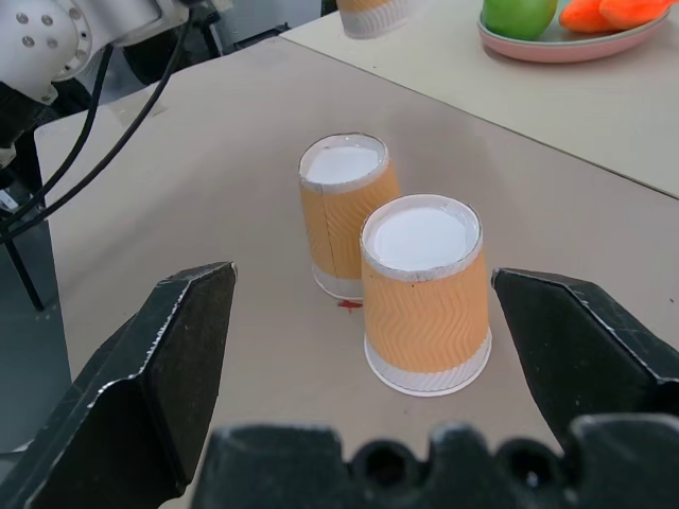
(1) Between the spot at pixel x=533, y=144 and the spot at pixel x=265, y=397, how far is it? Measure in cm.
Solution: 30.4
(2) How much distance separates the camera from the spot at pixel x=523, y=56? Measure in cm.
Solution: 44.8
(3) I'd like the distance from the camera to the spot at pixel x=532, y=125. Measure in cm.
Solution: 38.5
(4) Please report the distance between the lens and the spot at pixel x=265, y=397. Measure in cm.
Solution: 23.3
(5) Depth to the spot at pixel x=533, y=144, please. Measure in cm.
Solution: 36.3
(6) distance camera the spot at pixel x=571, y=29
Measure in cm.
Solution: 44.5
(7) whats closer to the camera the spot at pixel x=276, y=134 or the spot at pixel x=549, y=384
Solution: spot at pixel x=549, y=384
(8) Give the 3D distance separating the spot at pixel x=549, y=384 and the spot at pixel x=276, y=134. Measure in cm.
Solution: 42.8
